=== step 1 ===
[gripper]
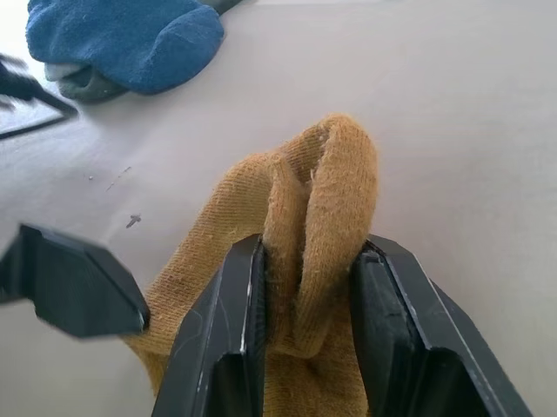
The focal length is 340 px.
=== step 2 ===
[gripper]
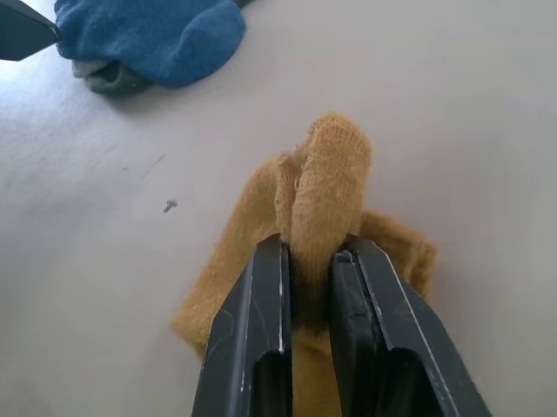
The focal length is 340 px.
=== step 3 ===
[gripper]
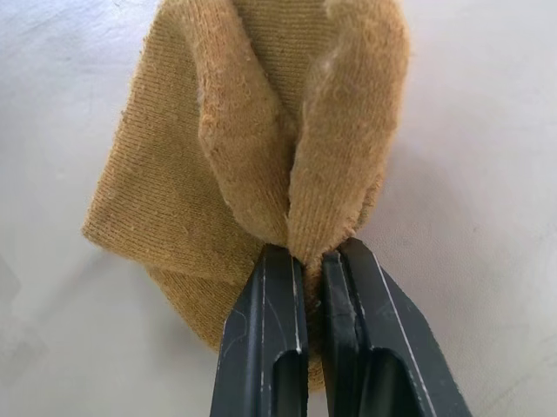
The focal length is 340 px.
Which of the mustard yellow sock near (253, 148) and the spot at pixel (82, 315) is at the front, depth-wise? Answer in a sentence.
The mustard yellow sock near (253, 148) is the nearer one.

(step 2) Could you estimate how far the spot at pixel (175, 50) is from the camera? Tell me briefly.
Estimated at 223 millimetres.

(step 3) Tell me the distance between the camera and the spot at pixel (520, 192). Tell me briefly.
About 98 millimetres from the camera.

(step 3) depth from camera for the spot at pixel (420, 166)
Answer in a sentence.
Its depth is about 104 millimetres.

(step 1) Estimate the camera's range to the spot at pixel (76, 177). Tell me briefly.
Close to 208 millimetres.

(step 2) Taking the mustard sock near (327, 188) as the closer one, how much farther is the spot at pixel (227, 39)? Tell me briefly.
by 148 millimetres

